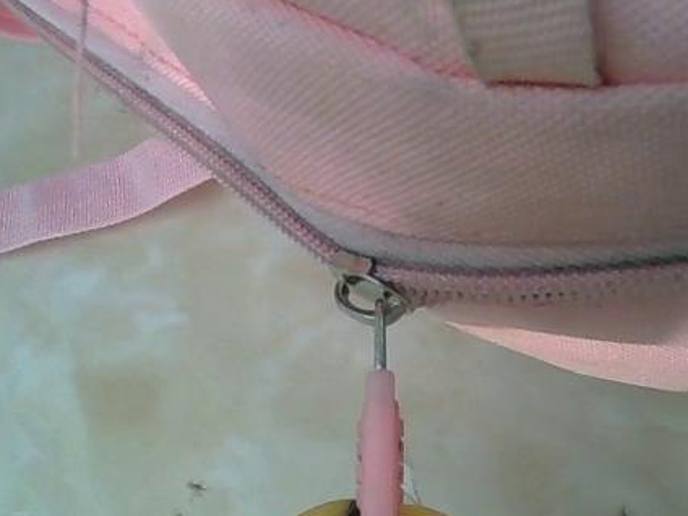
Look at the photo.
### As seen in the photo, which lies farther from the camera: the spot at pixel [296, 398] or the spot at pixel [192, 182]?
That would be the spot at pixel [192, 182].

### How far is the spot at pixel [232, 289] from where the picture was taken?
I'd say 7.1 inches.

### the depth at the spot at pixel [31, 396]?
I'd say 6.9 inches.

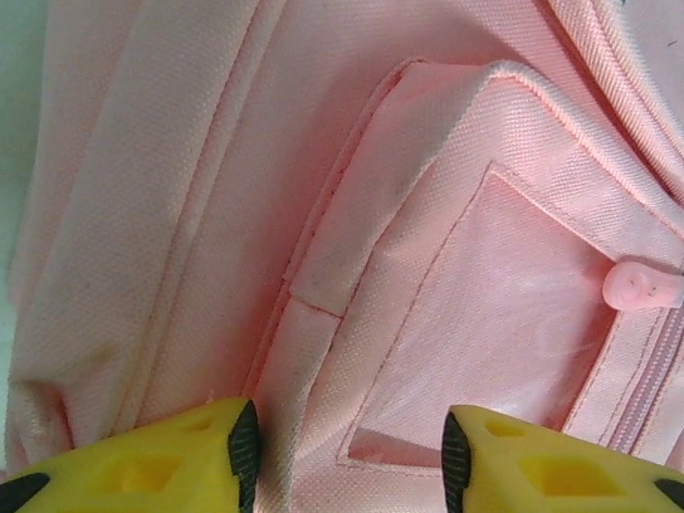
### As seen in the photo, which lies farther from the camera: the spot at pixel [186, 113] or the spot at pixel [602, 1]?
That would be the spot at pixel [602, 1].

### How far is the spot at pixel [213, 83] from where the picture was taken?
I'd say 3.1 inches.

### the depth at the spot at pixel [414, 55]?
I'd say 3.9 inches.

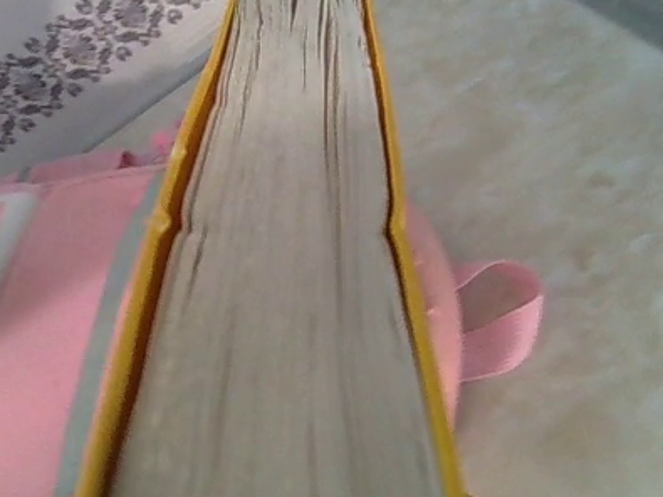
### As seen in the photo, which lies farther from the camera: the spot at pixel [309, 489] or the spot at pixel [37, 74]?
That would be the spot at pixel [37, 74].

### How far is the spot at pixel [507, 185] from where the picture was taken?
I'd say 15.2 inches.

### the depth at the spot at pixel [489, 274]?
I'd say 13.6 inches.

